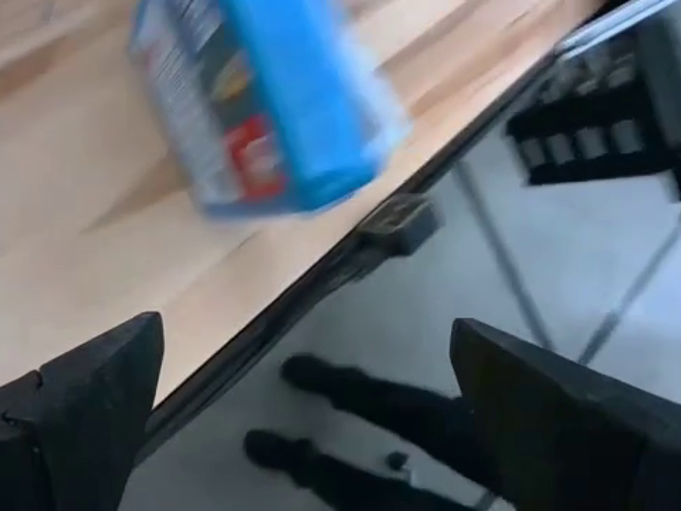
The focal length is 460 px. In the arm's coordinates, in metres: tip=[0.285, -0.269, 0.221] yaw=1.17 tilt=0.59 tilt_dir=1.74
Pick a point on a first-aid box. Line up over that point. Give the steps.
First-aid box: at (284, 121)
Spot straight below the gripper: (123, 274)
Offset right in the picture ≈ 0.032 m
Offset up in the picture ≈ 0.071 m
Picture right, in the arm's axes = (cos(yaw), sin(yaw)) = (cos(1.17), sin(1.17)) = (0.390, 0.921)
Picture up, in the arm's axes = (-sin(yaw), cos(yaw)) = (-0.921, 0.390)
Move = offset right × picture right + offset up × picture up = 0.032 × (0.390, 0.921) + 0.071 × (-0.921, 0.390) = (-0.053, 0.057) m
Target = tip + move = (0.285, -0.269) + (-0.053, 0.057) = (0.232, -0.212) m
Length of the move = √((-0.053)² + 0.057²) = 0.078 m
Lined up before the move (within 0.02 m)? 0.078 ≥ 0.02, so no
